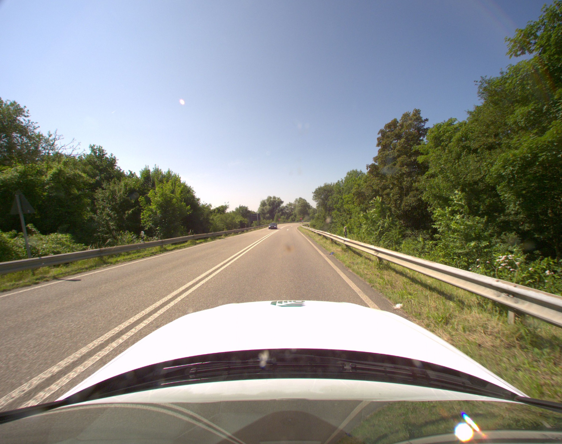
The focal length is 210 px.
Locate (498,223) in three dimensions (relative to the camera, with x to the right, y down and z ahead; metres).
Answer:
(10.10, 0.11, 9.94)

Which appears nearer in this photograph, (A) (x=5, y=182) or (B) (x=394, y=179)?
(A) (x=5, y=182)

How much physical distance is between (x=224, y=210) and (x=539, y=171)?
4706 cm

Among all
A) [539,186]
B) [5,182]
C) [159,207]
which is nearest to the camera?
[539,186]

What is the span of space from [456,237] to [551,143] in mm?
3829

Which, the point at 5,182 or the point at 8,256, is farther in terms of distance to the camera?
the point at 5,182

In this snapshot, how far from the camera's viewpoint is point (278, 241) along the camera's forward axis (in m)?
16.2

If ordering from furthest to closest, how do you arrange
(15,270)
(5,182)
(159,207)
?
(159,207) → (5,182) → (15,270)

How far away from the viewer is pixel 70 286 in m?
5.31

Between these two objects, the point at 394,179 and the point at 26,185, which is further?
the point at 394,179

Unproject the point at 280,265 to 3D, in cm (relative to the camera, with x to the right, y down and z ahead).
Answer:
(-16, 155, 737)

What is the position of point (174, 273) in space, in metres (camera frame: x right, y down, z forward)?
(-3.40, 1.61, 6.46)

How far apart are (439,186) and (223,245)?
13.5 metres

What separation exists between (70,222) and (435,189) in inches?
883

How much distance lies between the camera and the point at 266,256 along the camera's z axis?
9.41 meters

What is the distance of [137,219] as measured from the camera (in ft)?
74.5

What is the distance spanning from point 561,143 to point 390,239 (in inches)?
338

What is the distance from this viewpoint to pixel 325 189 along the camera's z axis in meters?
67.3

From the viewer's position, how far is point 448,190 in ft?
36.9

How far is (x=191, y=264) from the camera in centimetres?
796

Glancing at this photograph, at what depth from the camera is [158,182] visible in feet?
77.5

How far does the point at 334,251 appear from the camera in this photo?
987 centimetres

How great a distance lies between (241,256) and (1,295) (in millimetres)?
6599
